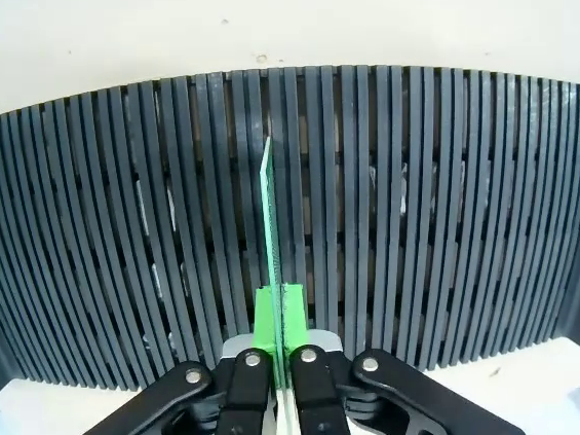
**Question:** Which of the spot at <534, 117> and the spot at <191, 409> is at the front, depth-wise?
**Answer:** spot at <191, 409>

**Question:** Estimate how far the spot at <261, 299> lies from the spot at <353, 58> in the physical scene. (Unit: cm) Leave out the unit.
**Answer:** 12.2

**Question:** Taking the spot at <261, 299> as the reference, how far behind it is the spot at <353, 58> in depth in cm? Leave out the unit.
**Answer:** 3.7

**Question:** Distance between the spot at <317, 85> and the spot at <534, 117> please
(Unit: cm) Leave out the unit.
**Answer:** 11.7

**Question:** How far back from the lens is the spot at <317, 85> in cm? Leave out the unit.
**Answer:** 15.6

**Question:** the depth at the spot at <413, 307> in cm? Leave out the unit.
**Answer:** 19.4

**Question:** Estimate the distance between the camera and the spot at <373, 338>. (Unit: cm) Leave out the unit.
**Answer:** 19.9

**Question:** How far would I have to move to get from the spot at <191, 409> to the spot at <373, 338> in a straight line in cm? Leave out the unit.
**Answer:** 13.2

